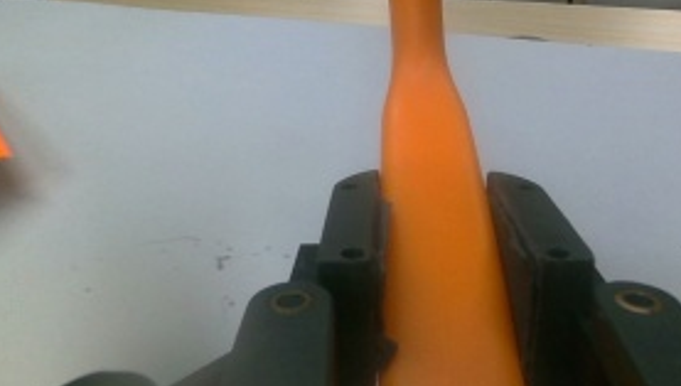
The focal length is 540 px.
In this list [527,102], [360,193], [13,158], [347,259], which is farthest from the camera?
[13,158]

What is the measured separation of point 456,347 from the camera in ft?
0.262

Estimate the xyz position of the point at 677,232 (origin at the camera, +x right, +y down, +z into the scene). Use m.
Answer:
(0.137, 0.016, 0.206)

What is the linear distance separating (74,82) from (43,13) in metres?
0.172

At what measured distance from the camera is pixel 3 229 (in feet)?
0.934

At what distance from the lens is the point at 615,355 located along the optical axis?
0.061m

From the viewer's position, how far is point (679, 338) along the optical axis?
59 mm

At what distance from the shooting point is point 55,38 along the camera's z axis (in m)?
0.472

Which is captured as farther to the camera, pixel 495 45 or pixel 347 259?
pixel 495 45

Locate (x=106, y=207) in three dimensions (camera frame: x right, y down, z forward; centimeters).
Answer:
(-11.8, 0.7, 28.4)

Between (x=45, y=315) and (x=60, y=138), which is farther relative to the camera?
(x=60, y=138)

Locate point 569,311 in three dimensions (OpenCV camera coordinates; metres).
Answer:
(0.033, 0.017, 0.075)

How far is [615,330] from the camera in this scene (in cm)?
6.2

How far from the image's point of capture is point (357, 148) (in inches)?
11.20

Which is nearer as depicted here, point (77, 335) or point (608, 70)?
point (77, 335)

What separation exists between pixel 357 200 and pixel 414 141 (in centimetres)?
3.0

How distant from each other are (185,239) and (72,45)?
0.935ft

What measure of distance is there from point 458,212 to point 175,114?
278mm

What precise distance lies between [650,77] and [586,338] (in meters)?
0.271

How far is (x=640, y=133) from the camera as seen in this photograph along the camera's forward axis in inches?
9.98

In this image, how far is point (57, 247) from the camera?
26.7 centimetres

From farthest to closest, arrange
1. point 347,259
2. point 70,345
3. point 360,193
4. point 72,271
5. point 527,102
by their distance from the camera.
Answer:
1. point 527,102
2. point 72,271
3. point 70,345
4. point 360,193
5. point 347,259

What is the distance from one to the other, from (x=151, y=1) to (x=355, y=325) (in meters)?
0.552
